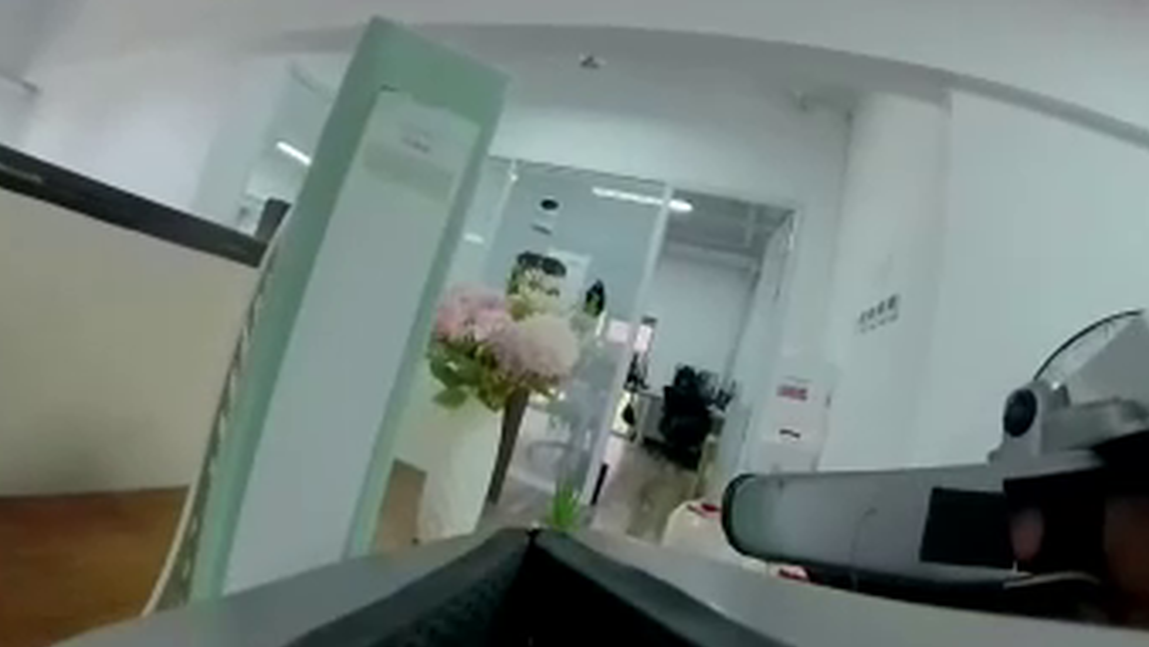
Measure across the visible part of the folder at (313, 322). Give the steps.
Actual span ≈ 4.1 cm
Opposite edges: (248, 303), (420, 355)
Span in pixels = √((420 − 248)² + (355 − 303)²) = 180 px
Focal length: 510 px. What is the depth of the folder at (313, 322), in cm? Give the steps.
Distance from the camera = focal length × actual span / span in pixels = 510 × 4.1 / 180 = 11.6 cm
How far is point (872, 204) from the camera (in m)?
2.408
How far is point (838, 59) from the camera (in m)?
1.497
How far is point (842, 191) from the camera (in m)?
3.224
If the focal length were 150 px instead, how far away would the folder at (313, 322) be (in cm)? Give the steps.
Distance from the camera = focal length × actual span / span in pixels = 150 × 4.1 / 180 = 3.4 cm
